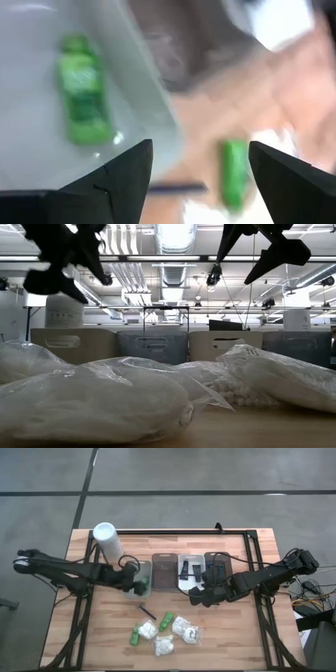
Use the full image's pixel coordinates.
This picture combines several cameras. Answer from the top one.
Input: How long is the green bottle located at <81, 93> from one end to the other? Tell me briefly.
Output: Lengthwise, the green bottle located at <81, 93> comes in at around 11.0 cm.
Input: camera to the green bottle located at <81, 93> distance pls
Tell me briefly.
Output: The distance from the camera to the green bottle located at <81, 93> is 18.6 cm.
